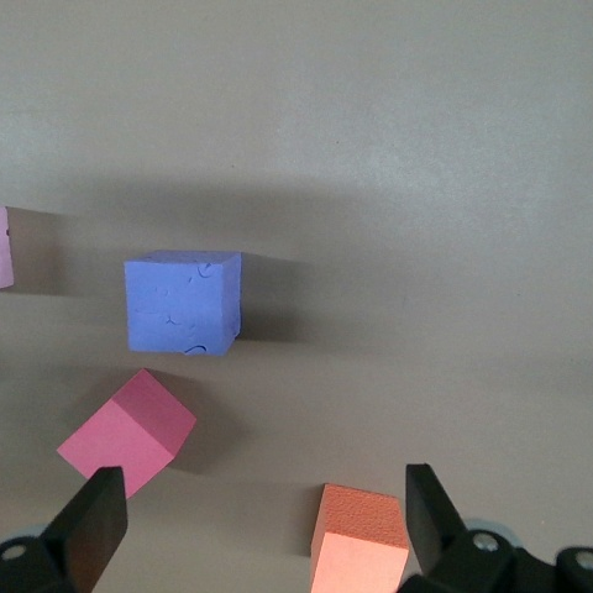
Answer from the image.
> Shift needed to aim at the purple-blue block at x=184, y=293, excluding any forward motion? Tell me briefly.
Jog 58mm to the left and 47mm up.
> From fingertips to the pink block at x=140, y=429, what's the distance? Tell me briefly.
It's 184mm.
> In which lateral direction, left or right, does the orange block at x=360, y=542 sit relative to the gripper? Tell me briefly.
Right, no doubt.
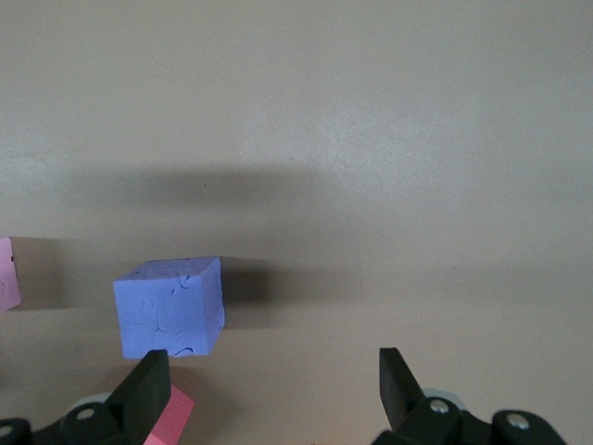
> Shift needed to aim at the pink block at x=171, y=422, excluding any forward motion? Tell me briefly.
Jog 91mm to the left and 114mm down.
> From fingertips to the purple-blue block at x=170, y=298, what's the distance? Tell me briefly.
It's 118mm.
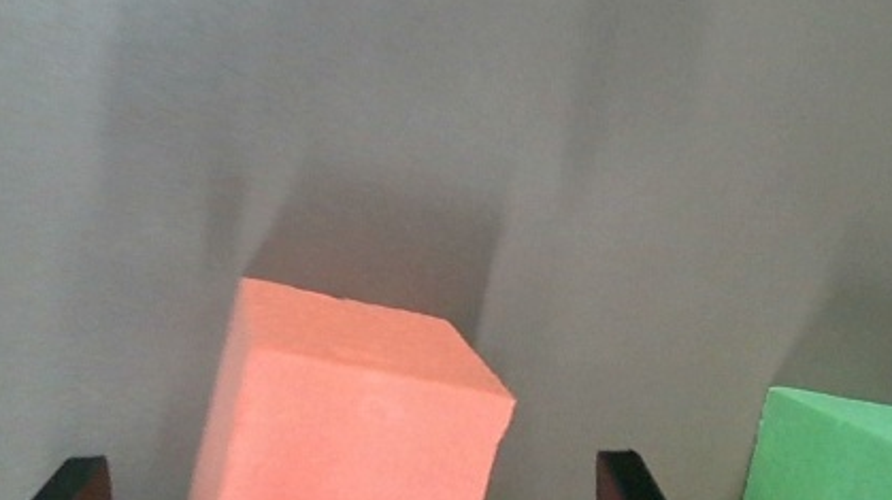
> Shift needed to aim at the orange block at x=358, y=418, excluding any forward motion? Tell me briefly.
Jog 1mm to the right and 7mm up.
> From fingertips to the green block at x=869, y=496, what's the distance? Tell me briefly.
It's 147mm.
